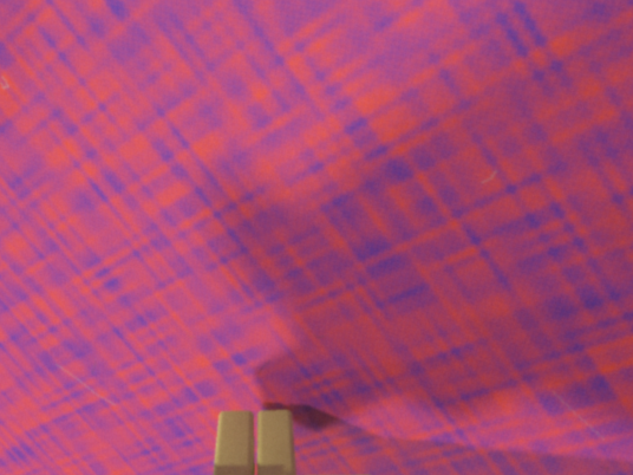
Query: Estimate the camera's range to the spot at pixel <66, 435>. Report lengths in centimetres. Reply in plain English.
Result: Relative to the camera, the spot at pixel <66, 435> sits at a depth of 18.6 centimetres.
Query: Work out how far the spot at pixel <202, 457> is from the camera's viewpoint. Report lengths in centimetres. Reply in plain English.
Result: From the lens, the spot at pixel <202, 457> is about 17.4 centimetres away.
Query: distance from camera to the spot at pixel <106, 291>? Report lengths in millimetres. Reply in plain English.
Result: Seen from the camera, the spot at pixel <106, 291> lies at a depth of 157 millimetres.
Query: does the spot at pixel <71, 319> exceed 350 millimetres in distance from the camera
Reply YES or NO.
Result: NO
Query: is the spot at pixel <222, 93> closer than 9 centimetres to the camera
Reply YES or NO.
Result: NO
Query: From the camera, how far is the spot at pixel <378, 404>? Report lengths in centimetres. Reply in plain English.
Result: From the viewpoint of this photo, the spot at pixel <378, 404> is 15.0 centimetres away.
